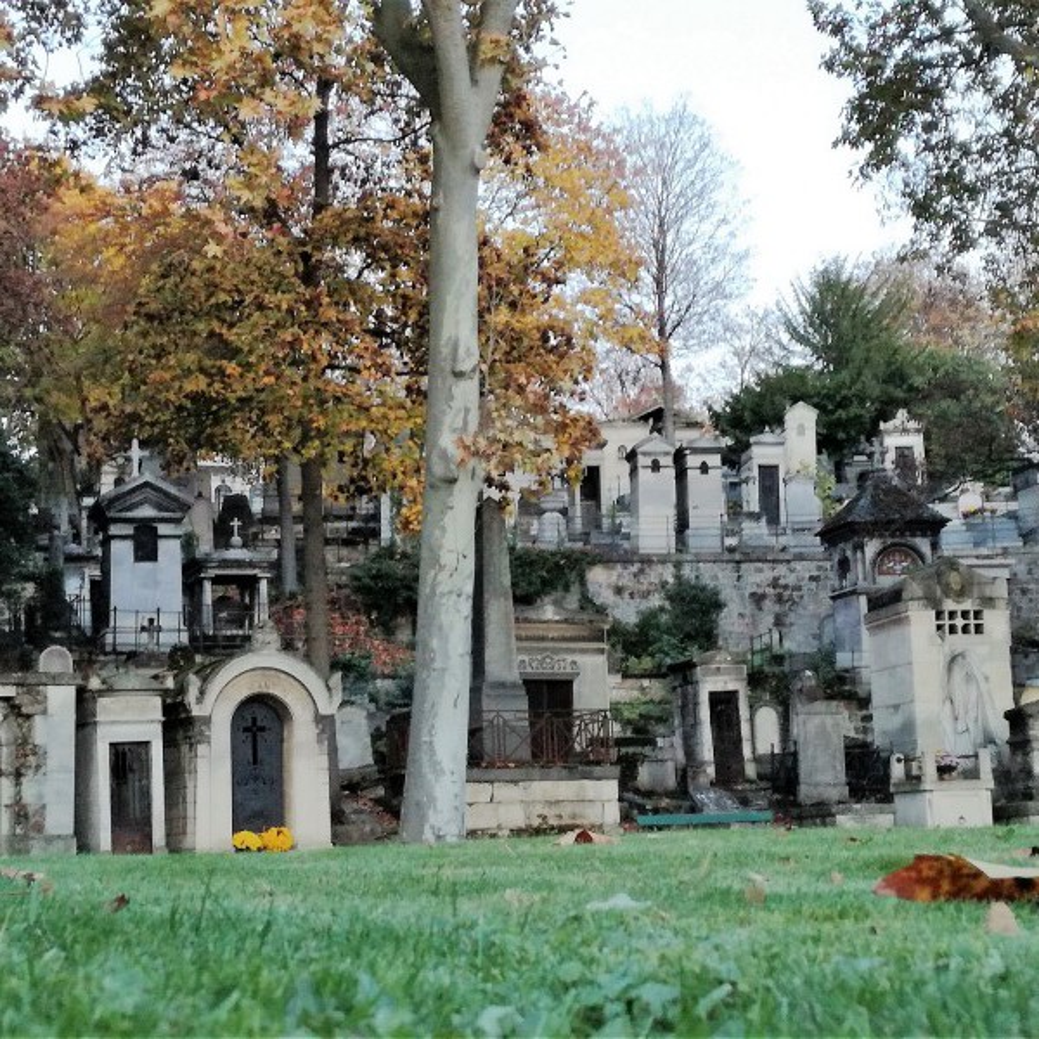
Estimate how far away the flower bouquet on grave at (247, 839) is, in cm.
1718.0
